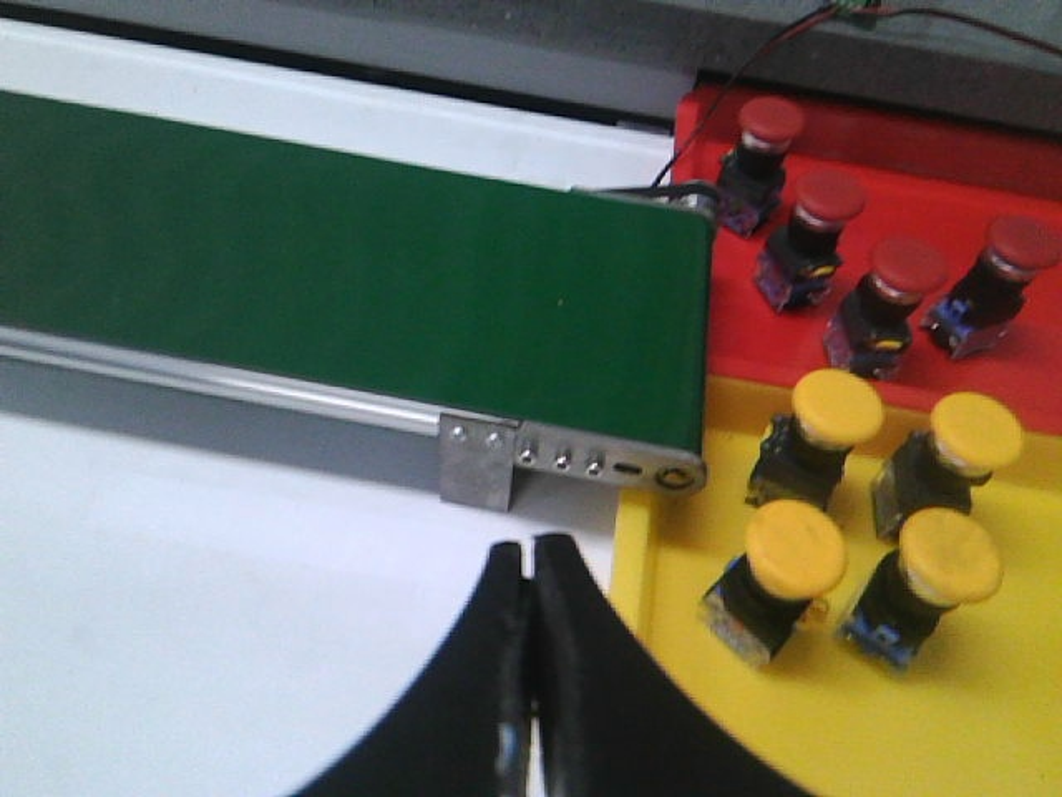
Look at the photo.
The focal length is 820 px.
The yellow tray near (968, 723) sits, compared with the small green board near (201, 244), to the right in the photo.
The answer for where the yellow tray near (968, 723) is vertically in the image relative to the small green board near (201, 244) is down.
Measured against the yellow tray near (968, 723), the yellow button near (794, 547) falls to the left in the image.
